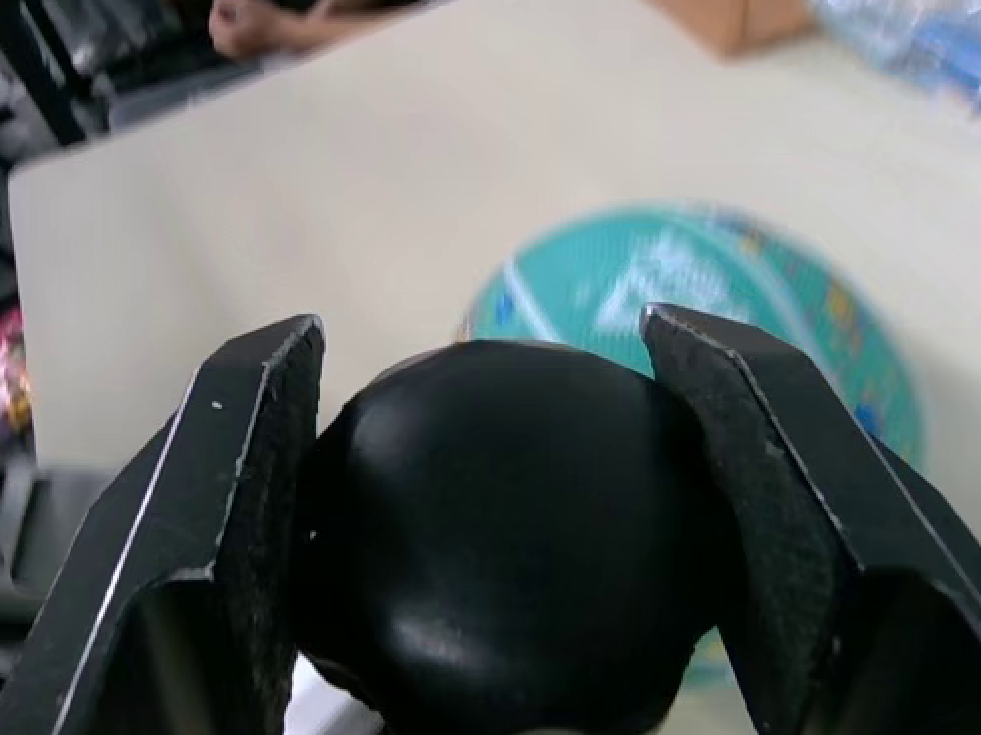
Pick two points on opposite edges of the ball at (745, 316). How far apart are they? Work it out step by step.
Actual size ≈ 13.8 cm
Edge pixels: (520, 253), (904, 361)
Size in pixels = sqrt((904 - 520)^2 + (361 - 253)^2) = 399 px
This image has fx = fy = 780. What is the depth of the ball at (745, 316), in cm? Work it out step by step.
Distance from the camera = focal length * actual size / size in pixels = 780 * 13.8 / 399 = 27.0 cm
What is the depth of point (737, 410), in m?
0.073
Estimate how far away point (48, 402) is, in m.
0.537
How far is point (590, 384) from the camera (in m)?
0.083
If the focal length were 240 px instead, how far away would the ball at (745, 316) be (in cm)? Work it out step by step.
Distance from the camera = focal length * actual size / size in pixels = 240 * 13.8 / 399 = 8.3 cm
